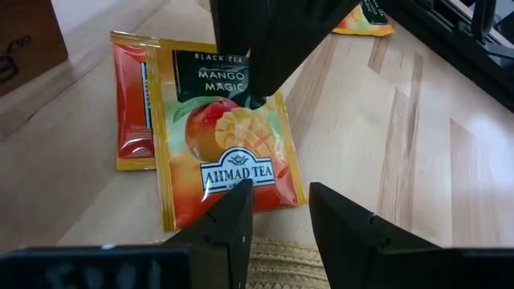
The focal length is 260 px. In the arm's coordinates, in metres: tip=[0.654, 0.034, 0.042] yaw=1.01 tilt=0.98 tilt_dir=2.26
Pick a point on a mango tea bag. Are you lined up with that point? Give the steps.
Mango tea bag: at (226, 156)
Spot straight below the gripper: (274, 198)
Offset right in the image ~ -0.025 m
Offset up in the image ~ 0.014 m
Image right, in the arm's axes = (cos(yaw), sin(yaw)) = (cos(1.01), sin(1.01)) = (0.532, 0.847)
Image up, in the arm's axes = (-sin(yaw), cos(yaw)) = (-0.847, 0.532)
Move = offset right * image right + offset up * image up = -0.025 * (0.532, 0.847) + 0.014 * (-0.847, 0.532) = (-0.025, -0.014) m
Target = tip + move = (0.654, 0.034) + (-0.025, -0.014) = (0.629, 0.020) m
Distance to move = sqrt((-0.025)**2 + (-0.014)**2) = 0.029 m
Lined up (within 0.02 m)? 0.029 >= 0.02, so no
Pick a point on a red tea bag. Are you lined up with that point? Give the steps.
Red tea bag: at (132, 108)
Spot straight below the gripper: (274, 198)
Offset right in the image ~ -0.066 m
Offset up in the image ~ 0.027 m
Image right, in the arm's axes = (cos(yaw), sin(yaw)) = (cos(1.01), sin(1.01)) = (0.532, 0.847)
Image up, in the arm's axes = (-sin(yaw), cos(yaw)) = (-0.847, 0.532)
Move = offset right * image right + offset up * image up = -0.066 * (0.532, 0.847) + 0.027 * (-0.847, 0.532) = (-0.058, -0.042) m
Target = tip + move = (0.654, 0.034) + (-0.058, -0.042) = (0.596, -0.008) m
Distance to move = sqrt((-0.058)**2 + (-0.042)**2) = 0.072 m
Lined up (within 0.02 m)? 0.072 >= 0.02, so no
